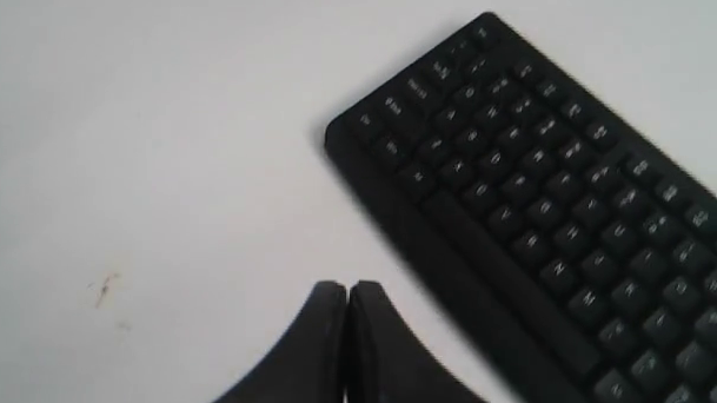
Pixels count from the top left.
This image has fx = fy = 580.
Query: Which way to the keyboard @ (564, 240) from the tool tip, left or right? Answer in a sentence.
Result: In the photo, the keyboard @ (564, 240) is found to the right of the gripper.
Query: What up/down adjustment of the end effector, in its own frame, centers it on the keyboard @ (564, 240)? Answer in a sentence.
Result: For the arm to point straight at the keyboard @ (564, 240), its up/down shift in the tool frame is 2.2 in down.
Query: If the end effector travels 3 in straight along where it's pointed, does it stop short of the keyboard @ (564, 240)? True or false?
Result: true
